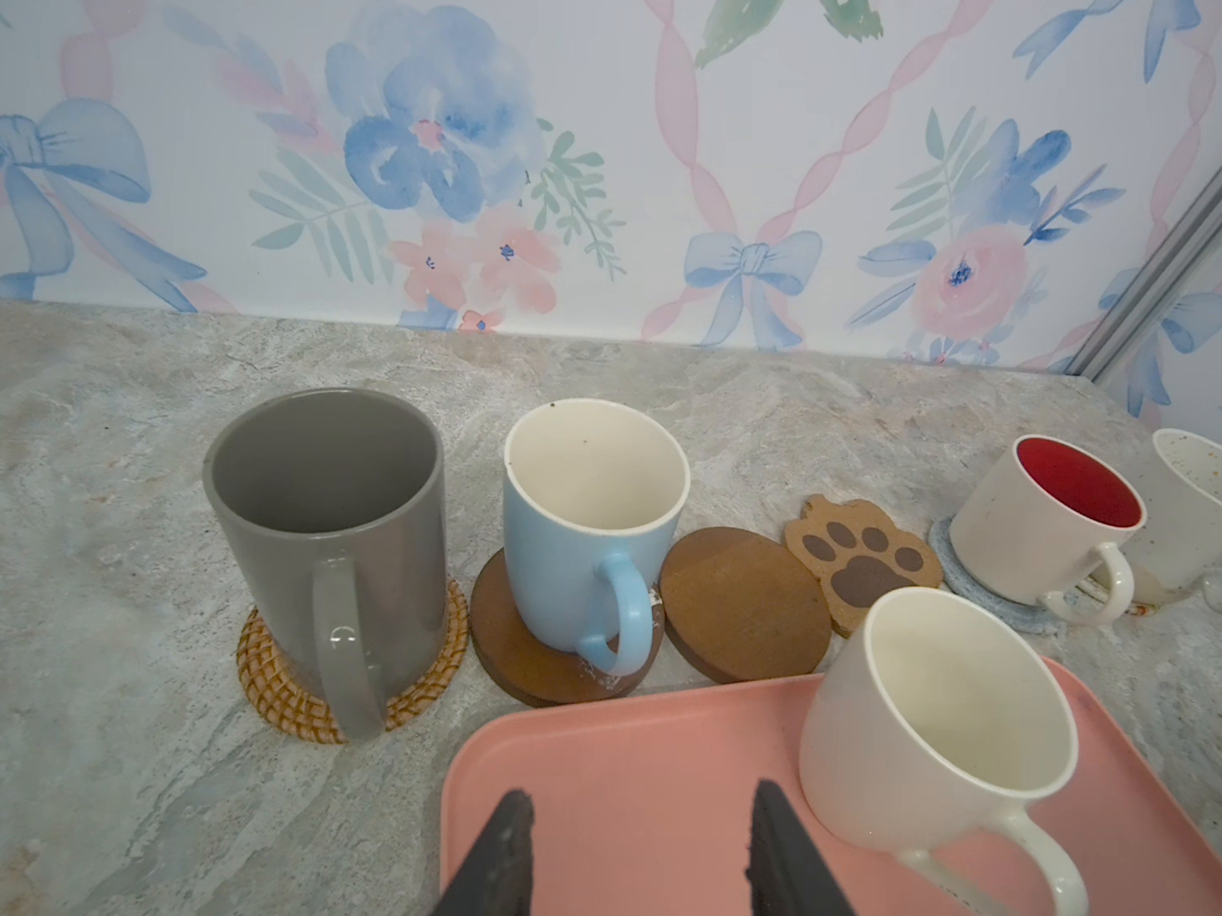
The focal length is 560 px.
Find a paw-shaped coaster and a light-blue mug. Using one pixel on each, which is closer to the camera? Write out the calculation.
Paw-shaped coaster: at (858, 553), depth ≈ 40.1 cm
Light-blue mug: at (597, 466), depth ≈ 29.3 cm
Compare the depths: 29.3 < 40.1
Answer: light-blue mug
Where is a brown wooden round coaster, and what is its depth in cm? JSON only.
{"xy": [741, 598], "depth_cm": 34.8}
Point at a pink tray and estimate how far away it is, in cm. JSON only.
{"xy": [636, 772], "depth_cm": 27.2}
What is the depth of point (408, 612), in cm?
23.8
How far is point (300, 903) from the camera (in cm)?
21.8
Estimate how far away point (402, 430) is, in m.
0.24
